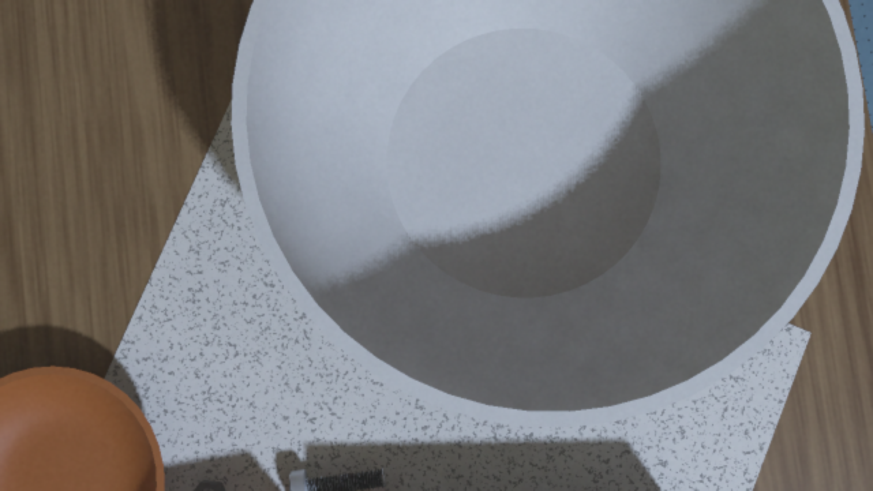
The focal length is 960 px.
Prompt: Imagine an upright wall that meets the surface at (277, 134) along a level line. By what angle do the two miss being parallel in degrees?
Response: 17

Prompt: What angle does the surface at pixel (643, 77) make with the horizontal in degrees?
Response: 45

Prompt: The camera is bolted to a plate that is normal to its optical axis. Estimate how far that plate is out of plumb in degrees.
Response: 83

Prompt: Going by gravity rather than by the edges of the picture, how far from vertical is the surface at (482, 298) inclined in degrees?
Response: 46

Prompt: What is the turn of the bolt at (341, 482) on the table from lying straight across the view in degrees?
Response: 8

